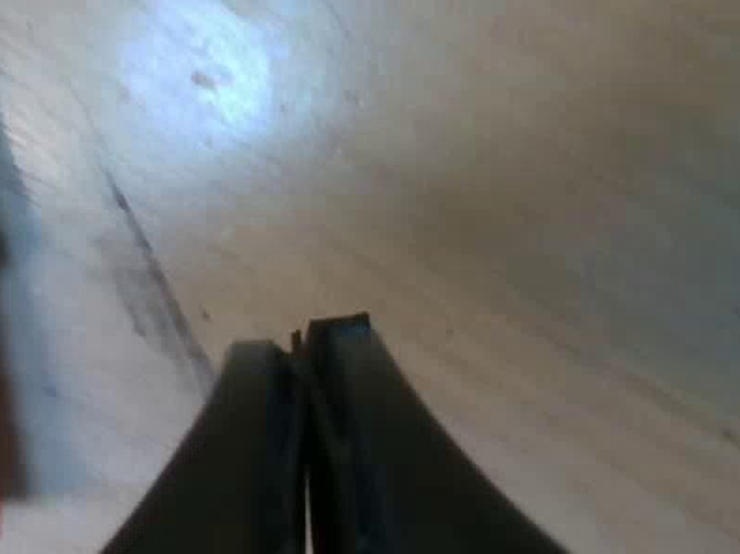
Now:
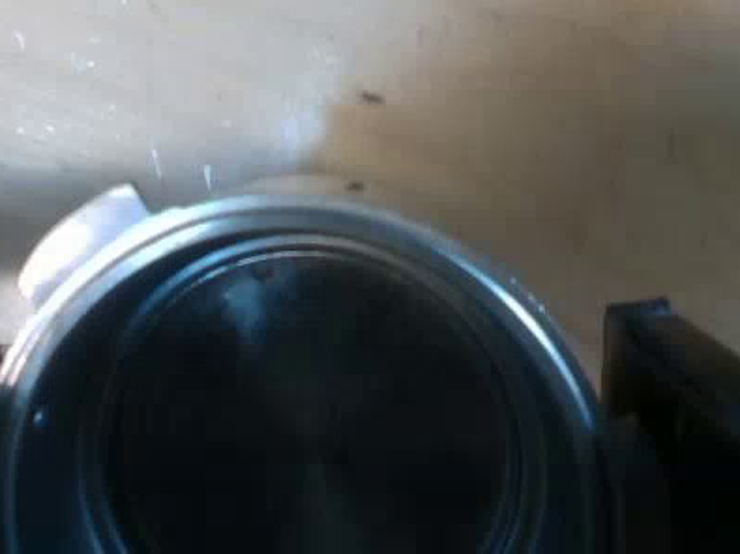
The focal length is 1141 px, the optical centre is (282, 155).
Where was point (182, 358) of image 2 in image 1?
out of view
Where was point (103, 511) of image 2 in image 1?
out of view
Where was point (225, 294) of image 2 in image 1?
out of view
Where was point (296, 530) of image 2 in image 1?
out of view
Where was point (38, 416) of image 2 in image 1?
out of view
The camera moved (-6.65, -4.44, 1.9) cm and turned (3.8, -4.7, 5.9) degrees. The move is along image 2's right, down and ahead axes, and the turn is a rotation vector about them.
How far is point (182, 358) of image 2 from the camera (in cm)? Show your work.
Same point in image 1: out of view, so can't triangulate
Depth by eye: about 11.4 cm
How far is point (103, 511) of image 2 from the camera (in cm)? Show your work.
Same point in image 1: out of view, so can't triangulate
Depth by eye: about 11.7 cm
